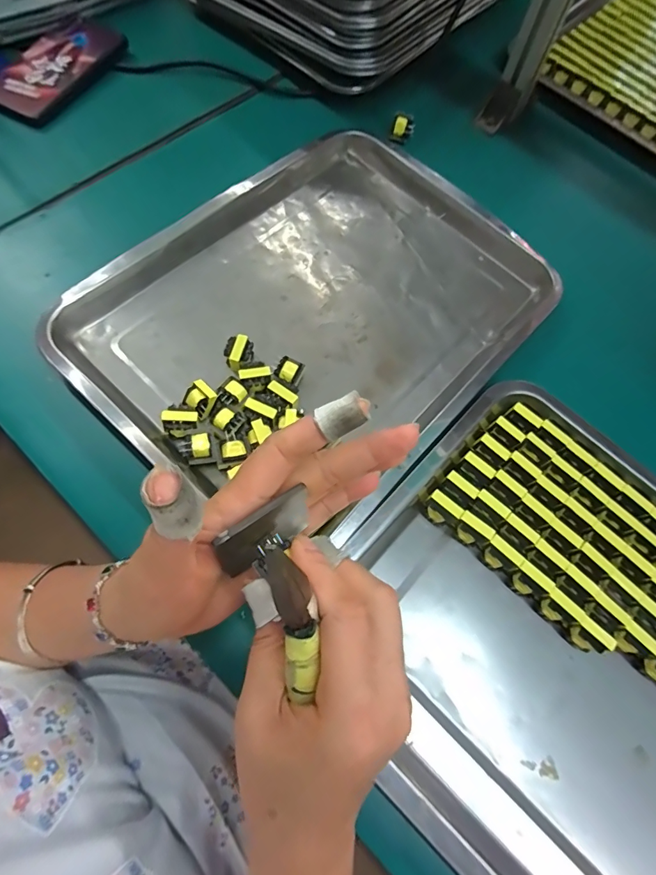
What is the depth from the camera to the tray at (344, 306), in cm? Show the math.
Edge pixels: (146, 460), (437, 173)
Actual span across the line of sight ≈ 35.4 cm
Apparent span = √((437 − 146)² + (460 − 173)²) = 409 px
Focal length ≈ 420 px
Distance from the camera = focal length × actual span / apparent span = 420 × 35.4 / 409 = 36.4 cm
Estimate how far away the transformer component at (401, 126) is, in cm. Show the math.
Edge pixels: (406, 114), (397, 143)
Actual span across the line of sight ≈ 3.2 cm
Apparent span = √((406 − 397)² + (143 − 114)²) = 30 px
Distance from the camera = focal length × actual span / apparent span = 420 × 3.2 / 30 = 44.8 cm
